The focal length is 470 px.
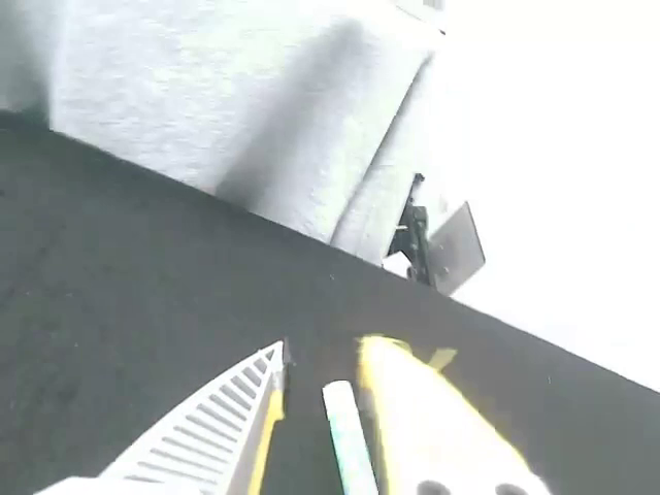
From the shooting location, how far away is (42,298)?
28.1 cm

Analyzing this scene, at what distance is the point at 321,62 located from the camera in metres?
0.40

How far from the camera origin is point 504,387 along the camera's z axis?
1.408ft

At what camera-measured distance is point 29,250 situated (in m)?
0.30

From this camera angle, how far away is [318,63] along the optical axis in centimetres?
39.6

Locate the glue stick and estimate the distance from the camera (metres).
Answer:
(344, 442), 0.310 metres

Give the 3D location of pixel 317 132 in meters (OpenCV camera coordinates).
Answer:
(-0.002, -0.102, 0.434)

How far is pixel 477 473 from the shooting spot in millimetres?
74

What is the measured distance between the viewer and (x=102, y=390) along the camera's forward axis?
266 millimetres

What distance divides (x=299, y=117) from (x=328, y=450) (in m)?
0.28

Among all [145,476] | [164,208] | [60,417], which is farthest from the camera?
[164,208]

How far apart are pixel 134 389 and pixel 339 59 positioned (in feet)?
0.96

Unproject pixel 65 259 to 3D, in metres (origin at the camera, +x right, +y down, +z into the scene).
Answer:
(-0.163, 0.010, 0.304)

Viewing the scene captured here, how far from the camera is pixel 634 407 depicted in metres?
0.50

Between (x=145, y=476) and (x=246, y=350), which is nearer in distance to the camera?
(x=145, y=476)

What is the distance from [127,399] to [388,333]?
0.22 meters

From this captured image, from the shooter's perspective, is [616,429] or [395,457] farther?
[616,429]

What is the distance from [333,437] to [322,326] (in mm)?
87
